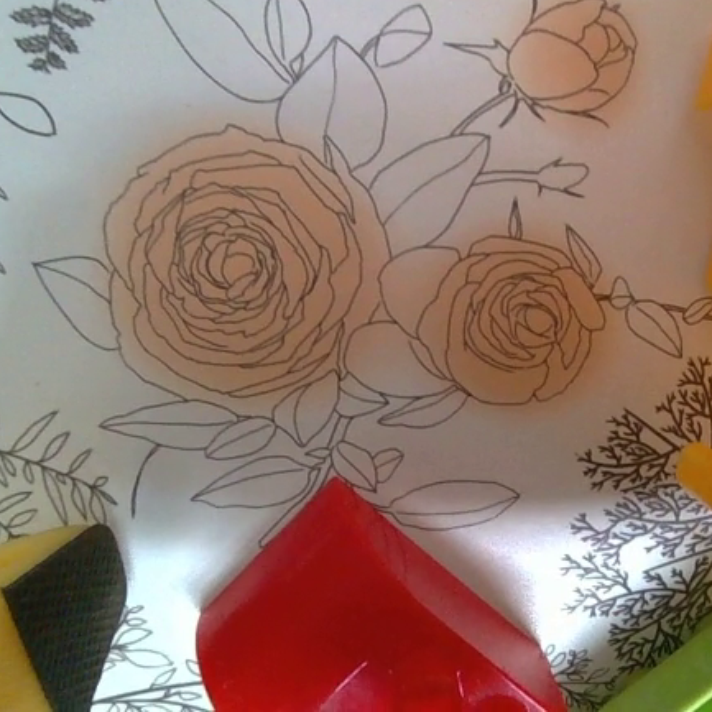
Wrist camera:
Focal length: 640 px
Would the claim 'the lime lego seen at x=693, y=671 sits to the left of the red lego seen at x=364, y=620 from the camera's view' be accurate?
No.
If the red lego seen at x=364, y=620 and the lime lego seen at x=693, y=671 traded places, would the lime lego seen at x=693, y=671 end up to the right or left of the red lego seen at x=364, y=620?
Left.
